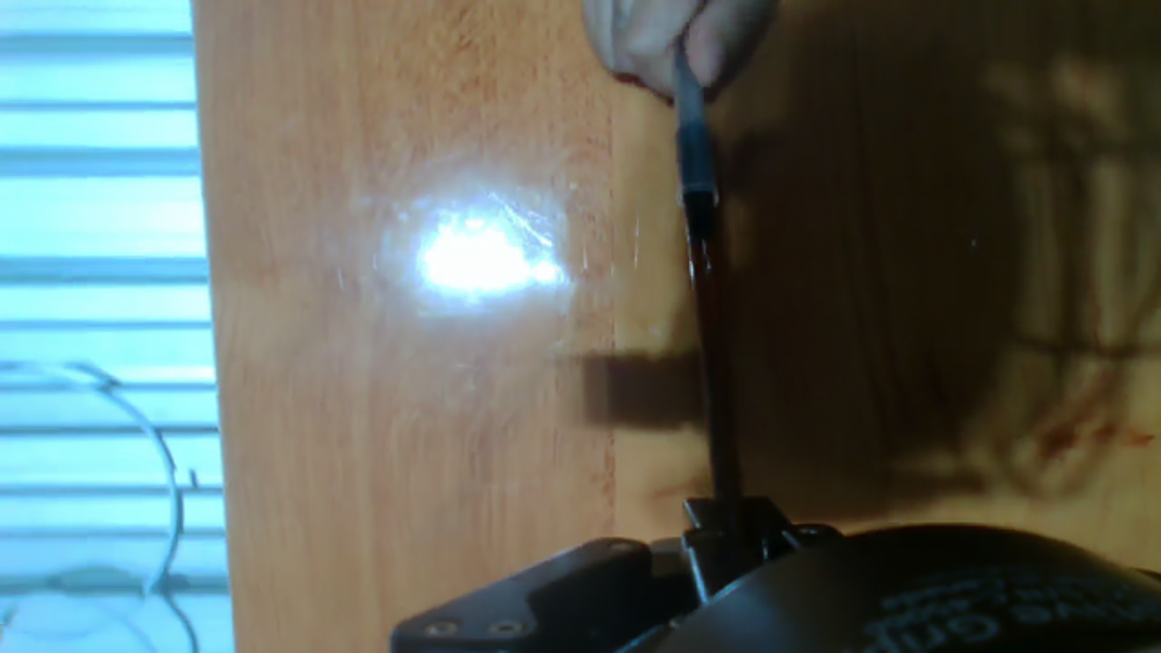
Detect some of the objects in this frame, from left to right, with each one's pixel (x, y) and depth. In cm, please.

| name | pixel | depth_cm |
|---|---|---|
| white cable | [104, 385] | 34.4 |
| white window blind | [113, 516] | 35.2 |

